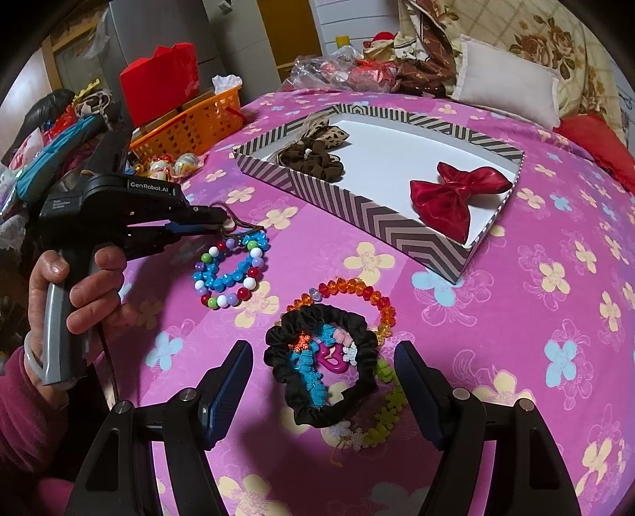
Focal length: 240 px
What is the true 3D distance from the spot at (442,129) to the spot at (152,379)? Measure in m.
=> 0.442 meters
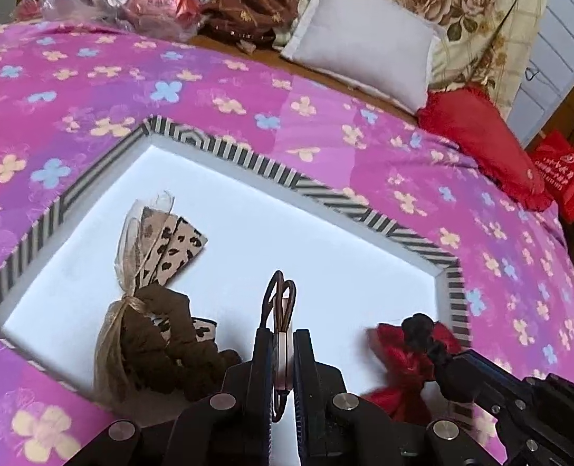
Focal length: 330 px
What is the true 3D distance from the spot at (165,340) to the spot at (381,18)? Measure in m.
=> 0.930 meters
